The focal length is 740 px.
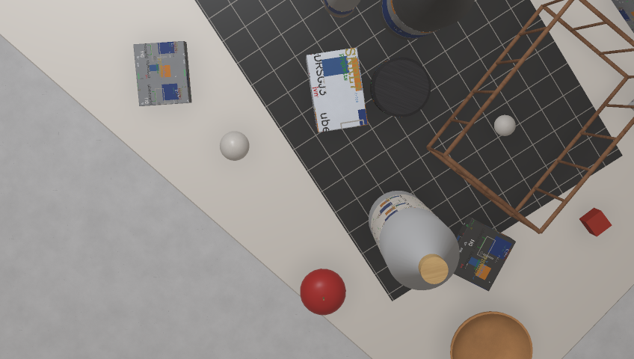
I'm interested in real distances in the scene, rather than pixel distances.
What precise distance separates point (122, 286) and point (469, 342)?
0.940 m

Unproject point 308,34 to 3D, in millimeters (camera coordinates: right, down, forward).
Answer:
(-12, -210, 1073)

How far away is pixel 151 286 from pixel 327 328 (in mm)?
435

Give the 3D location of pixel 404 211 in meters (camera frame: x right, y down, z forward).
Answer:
(0.110, 0.040, 0.934)

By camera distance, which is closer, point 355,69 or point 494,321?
point 355,69

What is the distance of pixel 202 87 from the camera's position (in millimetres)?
1081

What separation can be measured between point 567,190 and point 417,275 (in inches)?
15.38

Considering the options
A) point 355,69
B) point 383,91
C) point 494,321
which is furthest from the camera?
point 494,321

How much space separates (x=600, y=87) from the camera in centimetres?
109.2

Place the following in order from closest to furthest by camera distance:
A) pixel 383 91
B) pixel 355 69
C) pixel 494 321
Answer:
pixel 355 69 → pixel 383 91 → pixel 494 321

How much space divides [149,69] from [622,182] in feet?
2.351

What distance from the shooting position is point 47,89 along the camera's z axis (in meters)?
1.704

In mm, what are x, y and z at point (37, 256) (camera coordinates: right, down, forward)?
(-663, 182, 1751)

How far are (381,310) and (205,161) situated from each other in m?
0.348

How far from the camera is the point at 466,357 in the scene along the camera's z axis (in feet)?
3.718

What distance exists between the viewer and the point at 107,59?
107.3 cm

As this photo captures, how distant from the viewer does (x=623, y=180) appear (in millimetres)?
1110

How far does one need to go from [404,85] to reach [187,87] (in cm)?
30.9

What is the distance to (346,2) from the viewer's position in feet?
3.108

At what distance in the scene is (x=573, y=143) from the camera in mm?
1093

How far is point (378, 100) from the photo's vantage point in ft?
3.450

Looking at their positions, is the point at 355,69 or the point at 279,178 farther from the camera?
the point at 279,178
